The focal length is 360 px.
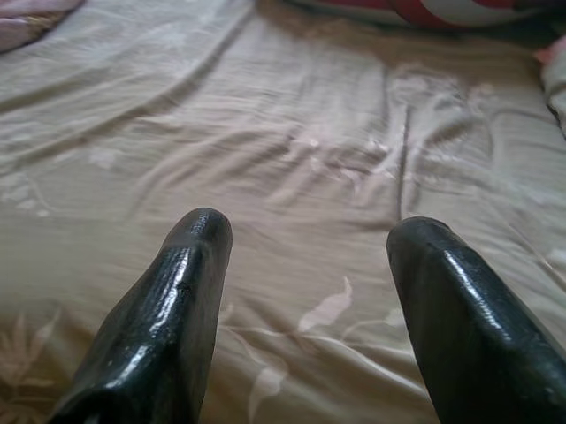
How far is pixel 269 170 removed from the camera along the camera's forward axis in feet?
1.36

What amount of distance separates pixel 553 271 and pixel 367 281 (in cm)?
19.6

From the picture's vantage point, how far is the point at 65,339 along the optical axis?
0.28 meters

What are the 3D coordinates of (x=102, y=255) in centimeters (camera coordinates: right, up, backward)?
(-17.0, -3.9, -32.4)

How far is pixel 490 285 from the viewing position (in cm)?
6.6

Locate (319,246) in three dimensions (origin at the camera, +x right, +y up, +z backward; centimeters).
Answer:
(3.1, -3.3, -35.3)

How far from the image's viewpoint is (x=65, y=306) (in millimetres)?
294

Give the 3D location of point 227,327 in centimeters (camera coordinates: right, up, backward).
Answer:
(-5.0, -9.4, -29.4)

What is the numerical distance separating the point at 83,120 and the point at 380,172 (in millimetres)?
371

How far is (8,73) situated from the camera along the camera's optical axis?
0.48 metres

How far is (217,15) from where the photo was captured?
2.182 feet

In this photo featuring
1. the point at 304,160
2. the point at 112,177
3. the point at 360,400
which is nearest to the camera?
the point at 360,400

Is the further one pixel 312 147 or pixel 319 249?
pixel 312 147

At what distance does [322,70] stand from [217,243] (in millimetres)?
556

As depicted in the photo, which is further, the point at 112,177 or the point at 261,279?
the point at 112,177

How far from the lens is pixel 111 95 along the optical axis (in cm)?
47.5

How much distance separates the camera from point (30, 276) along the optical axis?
0.30 m

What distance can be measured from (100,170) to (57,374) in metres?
0.21

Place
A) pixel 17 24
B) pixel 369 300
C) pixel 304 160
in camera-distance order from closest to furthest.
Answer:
pixel 369 300 → pixel 304 160 → pixel 17 24

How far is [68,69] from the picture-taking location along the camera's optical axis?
0.50 metres

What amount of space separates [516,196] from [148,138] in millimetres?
455

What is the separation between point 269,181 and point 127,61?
0.32 m

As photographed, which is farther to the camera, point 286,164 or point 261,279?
point 286,164
